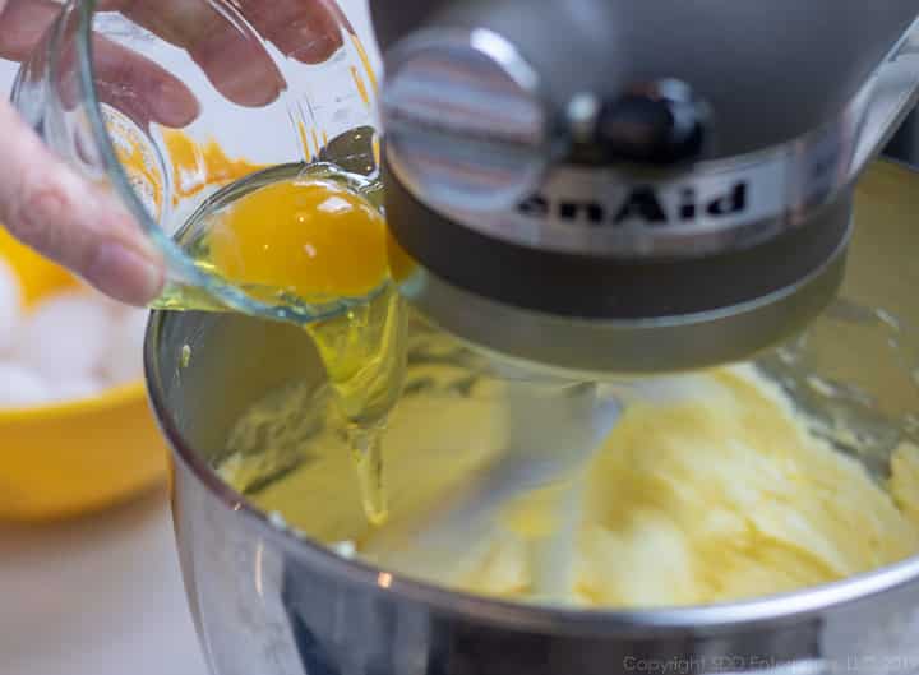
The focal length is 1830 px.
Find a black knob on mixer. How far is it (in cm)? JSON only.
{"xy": [652, 125], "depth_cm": 38.3}
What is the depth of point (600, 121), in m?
0.385
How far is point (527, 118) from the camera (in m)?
0.380
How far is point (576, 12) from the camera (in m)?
0.387
